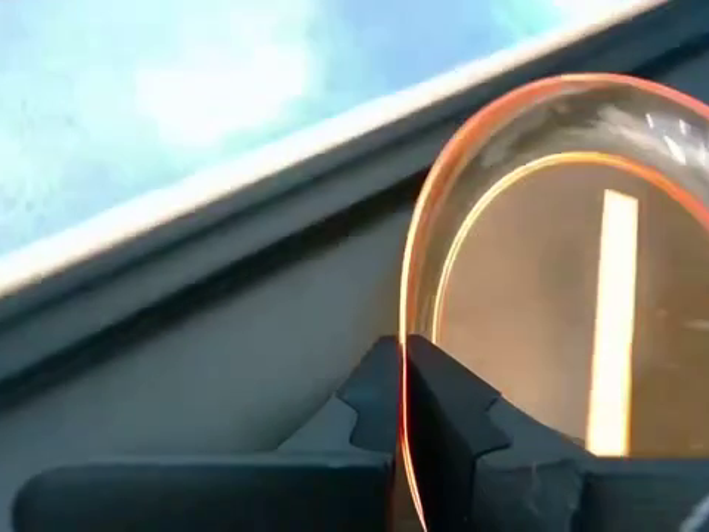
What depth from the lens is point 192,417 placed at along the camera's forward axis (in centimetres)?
11.8

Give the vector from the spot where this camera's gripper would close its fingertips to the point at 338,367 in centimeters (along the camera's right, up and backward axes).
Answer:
(-1.4, -0.7, -1.9)

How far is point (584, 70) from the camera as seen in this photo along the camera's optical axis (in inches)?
6.49

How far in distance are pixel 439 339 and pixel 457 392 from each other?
5.5 cm

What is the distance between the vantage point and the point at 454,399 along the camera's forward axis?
0.073 m

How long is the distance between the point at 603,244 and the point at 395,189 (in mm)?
68

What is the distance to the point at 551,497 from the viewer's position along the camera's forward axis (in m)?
0.041

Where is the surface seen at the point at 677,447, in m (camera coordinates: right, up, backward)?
(0.092, -0.051, -0.134)

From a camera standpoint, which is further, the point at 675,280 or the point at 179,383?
the point at 675,280

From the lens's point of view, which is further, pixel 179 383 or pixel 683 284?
pixel 683 284

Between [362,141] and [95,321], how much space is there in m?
0.082

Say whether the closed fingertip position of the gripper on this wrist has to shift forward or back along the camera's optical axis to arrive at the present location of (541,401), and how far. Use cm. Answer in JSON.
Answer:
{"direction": "forward", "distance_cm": 2.3}

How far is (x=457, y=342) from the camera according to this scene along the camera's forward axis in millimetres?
132

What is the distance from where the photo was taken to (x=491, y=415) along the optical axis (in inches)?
2.66

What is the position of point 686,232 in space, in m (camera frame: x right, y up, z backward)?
(0.106, 0.011, -0.153)

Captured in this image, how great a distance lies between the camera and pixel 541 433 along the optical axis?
63mm

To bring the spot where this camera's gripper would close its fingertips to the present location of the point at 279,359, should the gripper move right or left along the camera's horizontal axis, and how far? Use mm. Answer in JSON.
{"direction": "left", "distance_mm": 29}

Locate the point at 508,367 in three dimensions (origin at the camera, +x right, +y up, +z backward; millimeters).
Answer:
(43, -28, -133)

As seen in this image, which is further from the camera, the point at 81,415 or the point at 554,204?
the point at 554,204

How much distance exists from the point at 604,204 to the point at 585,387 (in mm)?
57

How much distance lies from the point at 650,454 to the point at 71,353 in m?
0.155

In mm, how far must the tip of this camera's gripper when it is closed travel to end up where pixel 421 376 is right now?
26

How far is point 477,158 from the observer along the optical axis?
5.50 inches

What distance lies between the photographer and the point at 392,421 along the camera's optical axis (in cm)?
6.6
